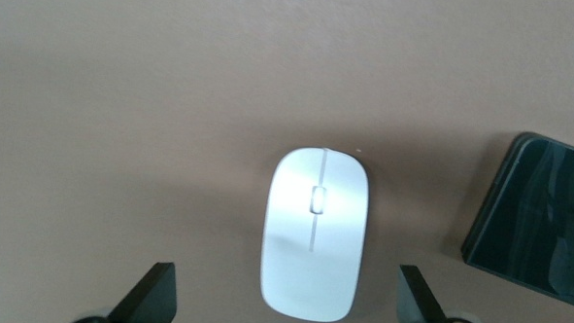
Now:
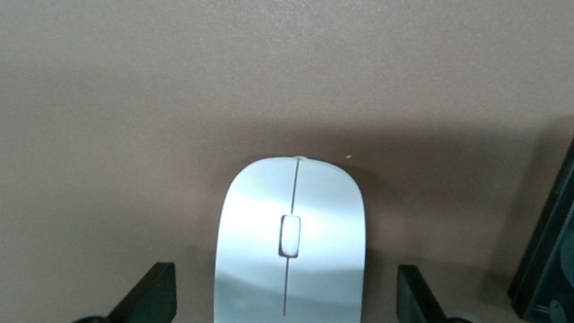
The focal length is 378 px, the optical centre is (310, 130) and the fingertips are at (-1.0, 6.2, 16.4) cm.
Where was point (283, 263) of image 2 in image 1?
[312, 218]
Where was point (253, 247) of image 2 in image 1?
[293, 209]
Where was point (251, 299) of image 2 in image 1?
[288, 245]
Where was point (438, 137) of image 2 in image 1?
[420, 141]
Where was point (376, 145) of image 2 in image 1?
[378, 143]
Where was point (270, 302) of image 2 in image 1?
[301, 247]
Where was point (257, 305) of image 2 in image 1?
[293, 250]
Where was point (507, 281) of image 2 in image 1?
[461, 241]
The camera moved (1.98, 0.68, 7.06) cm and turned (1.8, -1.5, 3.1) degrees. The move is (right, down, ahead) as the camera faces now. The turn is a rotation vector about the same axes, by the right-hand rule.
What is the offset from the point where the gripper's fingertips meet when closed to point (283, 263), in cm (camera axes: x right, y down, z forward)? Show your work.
In image 1: (312, 218)
Lens distortion: small
With the camera's turn undone = (312, 218) rotated by (-1.8, 1.5, -3.1) degrees = (327, 230)
Disparity in x = 327 - 283 = 44 px
Pixels from centre = 327 - 310 = 17 px
Depth = (focal length × move right - pixels from centre × move ahead) / disparity = (378 × 1.98 - 17 × 7.06) / 44 = (748.44 - 120.02) / 44 = 628.42 / 44 = 14.3 cm
Right of the camera = (x - centre x) × depth / focal length = (283 - 310) × 14.3 / 378 = -1.0 cm
Down from the camera = (y - centre y) × depth / focal length = (263 - 130) × 14.3 / 378 = 5.0 cm
Offset = (right, down, depth) - fingertips = (-1.0, 5.0, 14.3) - (-1.0, 6.2, 16.4) = (0.0, -1.2, -2.1) cm
Would closing now pinch that exact spot? maybe
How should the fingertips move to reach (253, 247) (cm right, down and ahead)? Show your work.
In image 1: (293, 209)
Lens distortion: small
With the camera's turn undone = (293, 209) rotated by (-1.8, 1.5, -3.1) degrees = (307, 222)
Disparity in x = 307 - 253 = 54 px
Pixels from centre = 307 - 310 = -3 px
Depth = (focal length × move right - pixels from centre × move ahead) / disparity = (378 × 1.98 - (-3) × 7.06) / 54 = (748.44 - (-21.18)) / 54 = 769.62 / 54 = 14.3 cm
Right of the camera = (x - centre x) × depth / focal length = (253 - 310) × 14.3 / 378 = -2.2 cm
Down from the camera = (y - centre y) × depth / focal length = (247 - 130) × 14.3 / 378 = 4.4 cm
Offset = (right, down, depth) - fingertips = (-2.2, 4.4, 14.3) - (-1.0, 6.2, 16.4) = (-1.2, -1.8, -2.1) cm
Would closing now pinch that exact spot? no
